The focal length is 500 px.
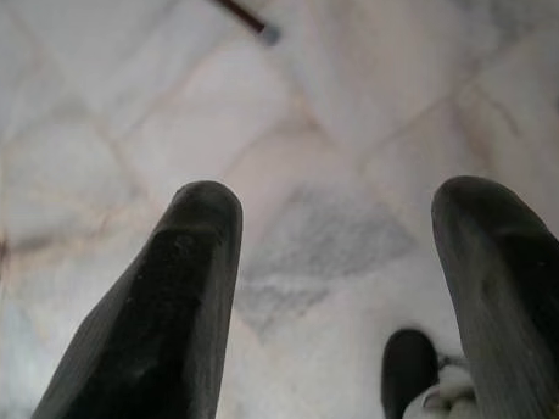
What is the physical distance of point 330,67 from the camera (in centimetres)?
68.8

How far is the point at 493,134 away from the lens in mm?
645

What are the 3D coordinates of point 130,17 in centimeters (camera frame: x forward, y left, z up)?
(76.0, 22.8, 29.5)

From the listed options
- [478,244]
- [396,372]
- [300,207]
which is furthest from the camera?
[300,207]

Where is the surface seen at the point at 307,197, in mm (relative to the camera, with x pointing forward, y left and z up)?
(665, -38, 16)

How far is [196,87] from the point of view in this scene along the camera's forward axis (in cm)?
71.1

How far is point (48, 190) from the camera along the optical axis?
2.377 ft

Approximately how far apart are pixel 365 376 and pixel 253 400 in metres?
0.144

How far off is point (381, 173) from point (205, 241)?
60.3 cm

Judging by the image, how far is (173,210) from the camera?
0.280 feet

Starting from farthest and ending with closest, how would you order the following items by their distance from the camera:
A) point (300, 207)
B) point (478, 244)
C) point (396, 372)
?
point (300, 207) > point (396, 372) > point (478, 244)

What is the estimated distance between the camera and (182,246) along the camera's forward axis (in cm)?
7.1

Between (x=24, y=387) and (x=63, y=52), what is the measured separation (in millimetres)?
485

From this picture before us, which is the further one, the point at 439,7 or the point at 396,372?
the point at 439,7

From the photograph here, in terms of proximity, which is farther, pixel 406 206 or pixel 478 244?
pixel 406 206

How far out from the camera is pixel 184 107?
71.0cm

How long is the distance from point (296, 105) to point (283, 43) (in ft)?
0.325

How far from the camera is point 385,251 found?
25.22 inches

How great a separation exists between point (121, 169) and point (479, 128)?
499 mm

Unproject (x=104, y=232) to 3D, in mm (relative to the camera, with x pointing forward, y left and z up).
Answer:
(703, 241, -30)

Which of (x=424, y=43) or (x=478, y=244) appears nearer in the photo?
(x=478, y=244)

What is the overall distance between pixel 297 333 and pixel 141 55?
460 millimetres

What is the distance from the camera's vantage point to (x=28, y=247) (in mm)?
716
